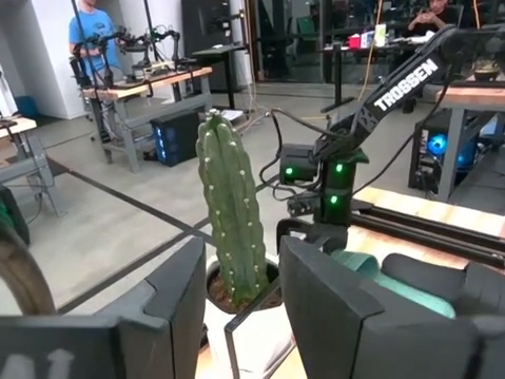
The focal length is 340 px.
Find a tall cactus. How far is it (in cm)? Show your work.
Pixel: (226, 174)
Endpoints: (209, 212), (257, 202)
Apparent span = √((257 − 209)² + (212 − 202)²) = 49 px
Actual span ≈ 5.8 cm
Depth = focal length × actual span / apparent span = 340 × 5.8 / 49 = 40.2 cm
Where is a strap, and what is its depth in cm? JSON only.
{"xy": [490, 294], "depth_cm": 50.6}
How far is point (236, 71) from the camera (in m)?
5.081
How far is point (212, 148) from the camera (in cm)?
38.5
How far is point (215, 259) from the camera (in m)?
0.526
